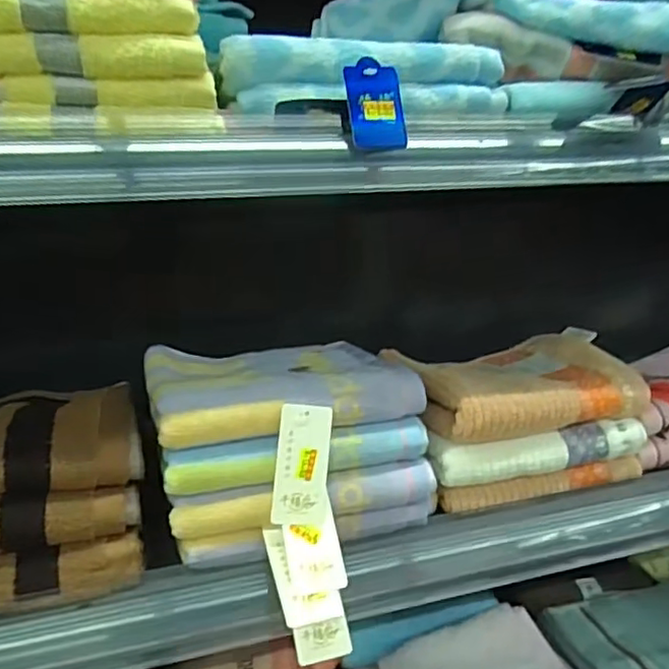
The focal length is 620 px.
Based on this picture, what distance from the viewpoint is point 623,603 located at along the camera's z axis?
0.708 meters

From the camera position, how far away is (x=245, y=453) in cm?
42.2

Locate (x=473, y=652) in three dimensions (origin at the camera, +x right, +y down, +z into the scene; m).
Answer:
(0.135, 0.309, 0.599)

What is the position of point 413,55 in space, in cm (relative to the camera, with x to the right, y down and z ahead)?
(5.2, -18.5, 40.7)

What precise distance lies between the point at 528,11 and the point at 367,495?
366 mm

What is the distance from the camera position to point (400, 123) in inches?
15.75

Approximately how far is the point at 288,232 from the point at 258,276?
0.090m

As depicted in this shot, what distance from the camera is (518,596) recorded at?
2.384ft

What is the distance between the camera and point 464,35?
442 mm

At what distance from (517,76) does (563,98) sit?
0.202ft

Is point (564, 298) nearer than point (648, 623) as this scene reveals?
No

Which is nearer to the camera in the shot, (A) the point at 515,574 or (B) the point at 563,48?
(B) the point at 563,48

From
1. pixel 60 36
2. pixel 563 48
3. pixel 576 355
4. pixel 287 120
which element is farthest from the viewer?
pixel 576 355

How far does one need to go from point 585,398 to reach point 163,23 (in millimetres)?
401

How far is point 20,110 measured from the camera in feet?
1.138

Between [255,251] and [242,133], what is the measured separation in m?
0.662

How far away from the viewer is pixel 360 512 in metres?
0.444

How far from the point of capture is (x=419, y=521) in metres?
0.469

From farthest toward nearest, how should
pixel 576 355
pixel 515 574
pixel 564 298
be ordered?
pixel 564 298
pixel 515 574
pixel 576 355

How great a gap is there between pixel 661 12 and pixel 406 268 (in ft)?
2.123

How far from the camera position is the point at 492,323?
41.40 inches

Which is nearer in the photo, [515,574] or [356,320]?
[515,574]

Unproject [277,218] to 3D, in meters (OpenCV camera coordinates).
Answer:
(-0.096, -0.195, 1.033)
